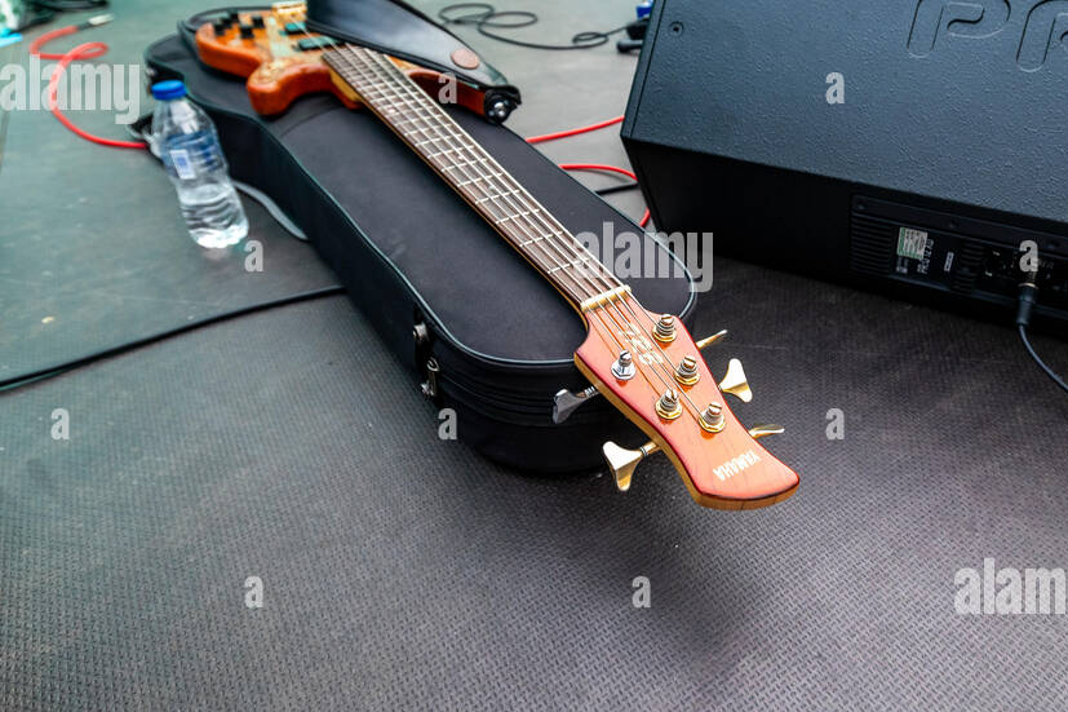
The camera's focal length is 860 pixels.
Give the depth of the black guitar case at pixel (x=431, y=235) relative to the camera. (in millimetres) 833 mm
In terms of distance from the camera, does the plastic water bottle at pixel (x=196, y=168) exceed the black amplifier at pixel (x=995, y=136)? yes
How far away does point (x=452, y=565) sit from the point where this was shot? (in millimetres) 700 mm
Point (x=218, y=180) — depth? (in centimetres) 116.1 cm
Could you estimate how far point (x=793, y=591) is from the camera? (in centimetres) 68.3 cm
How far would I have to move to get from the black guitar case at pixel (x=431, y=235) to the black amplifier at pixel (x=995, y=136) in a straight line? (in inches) 20.9 in
